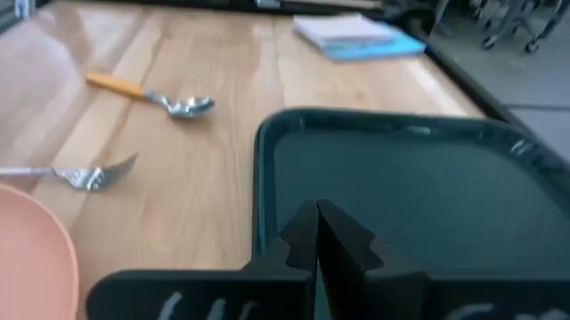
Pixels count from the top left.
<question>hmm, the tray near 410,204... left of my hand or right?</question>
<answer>Right.</answer>
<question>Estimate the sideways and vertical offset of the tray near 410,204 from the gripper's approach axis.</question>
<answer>108 millimetres to the right, 81 millimetres down.</answer>
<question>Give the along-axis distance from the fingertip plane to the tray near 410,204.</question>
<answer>149 millimetres.</answer>
